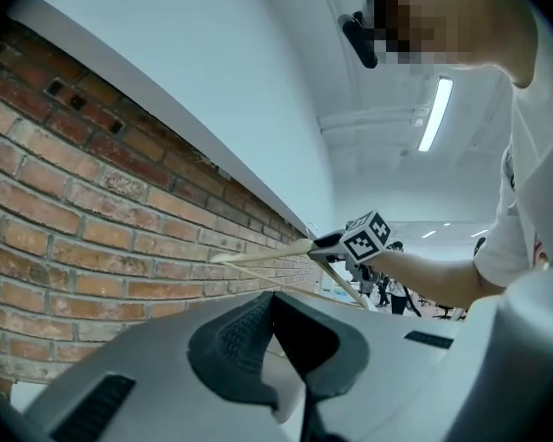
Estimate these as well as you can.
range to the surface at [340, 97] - 4.9 feet
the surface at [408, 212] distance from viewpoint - 8.2 feet
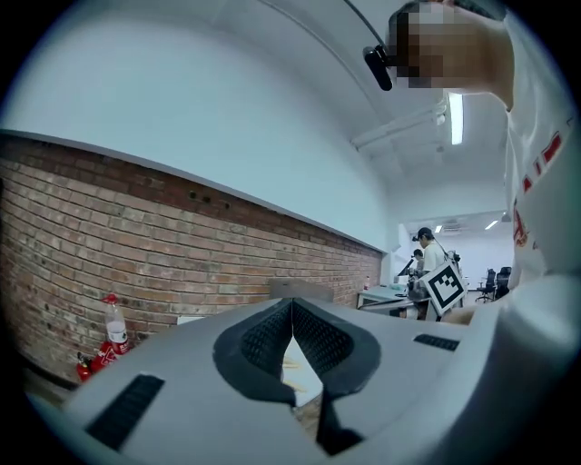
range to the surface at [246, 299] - 2.5 feet
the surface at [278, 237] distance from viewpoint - 3.1 feet
